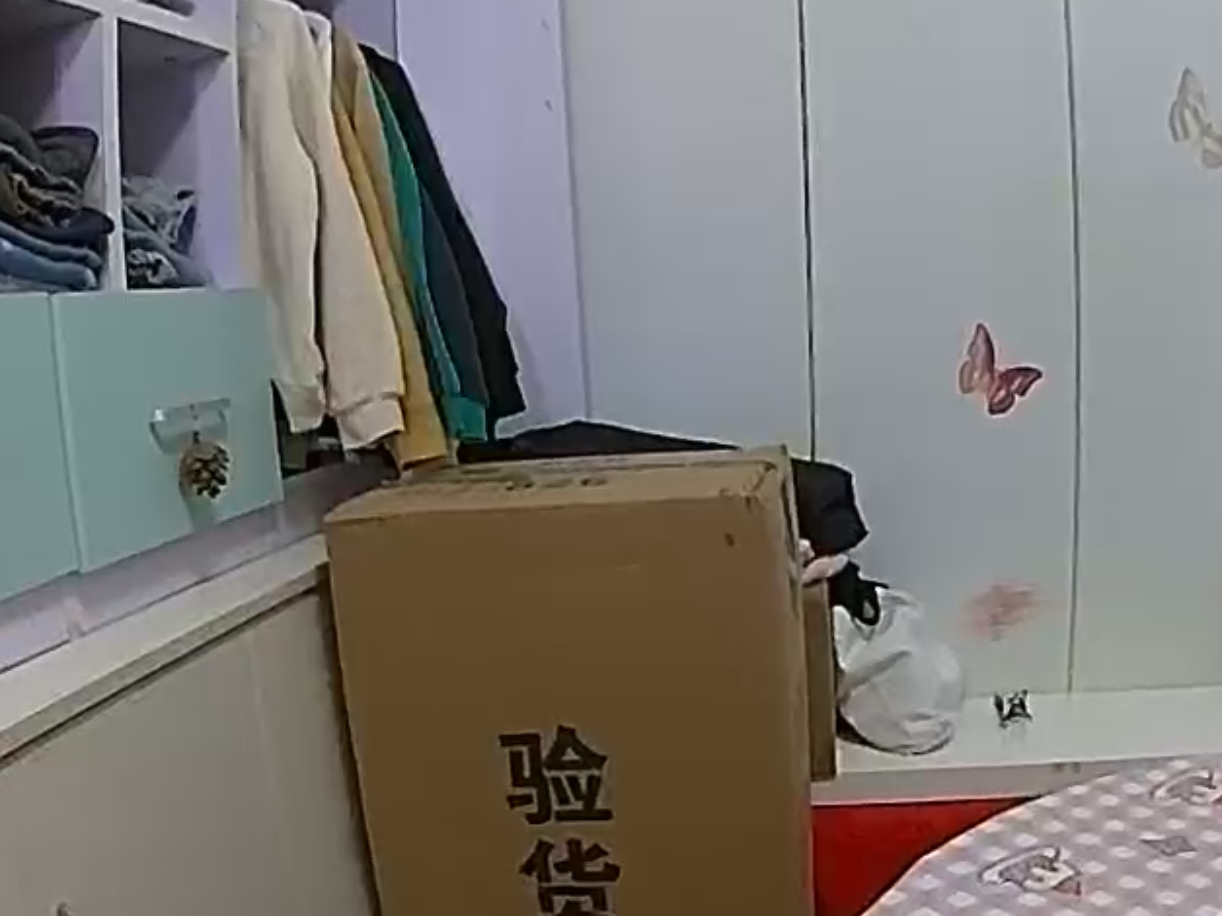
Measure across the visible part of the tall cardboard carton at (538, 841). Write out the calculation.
Actual size ≈ 44.8 cm
Edge pixels: (372, 853), (806, 824)
Size in pixels = sqrt((806 - 372)^2 + (853 - 824)^2) = 435 px
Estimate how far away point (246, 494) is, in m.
1.168
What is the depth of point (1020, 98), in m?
1.597
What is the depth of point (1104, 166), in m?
1.607
